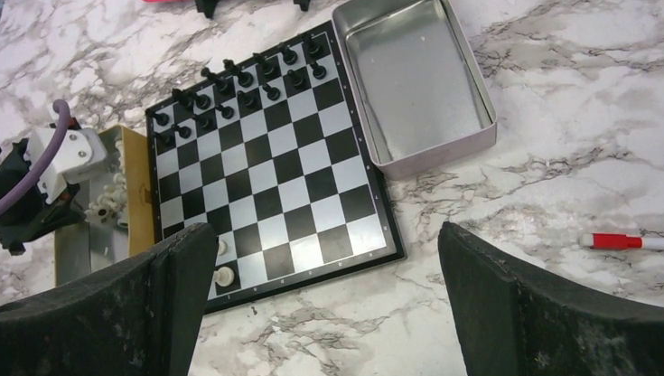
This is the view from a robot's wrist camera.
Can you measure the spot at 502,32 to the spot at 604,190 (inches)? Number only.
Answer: 7.1
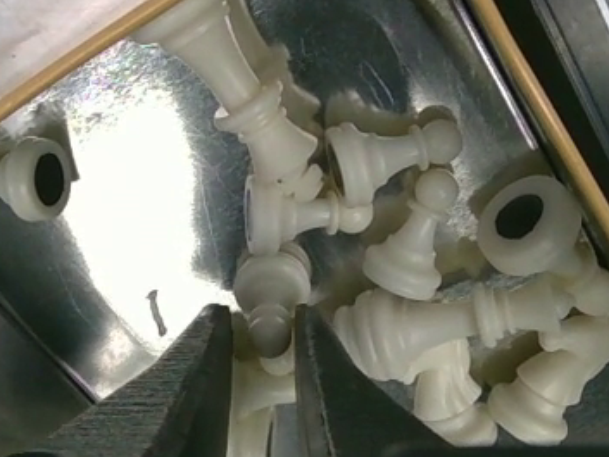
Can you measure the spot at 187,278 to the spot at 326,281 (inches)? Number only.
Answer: 1.2
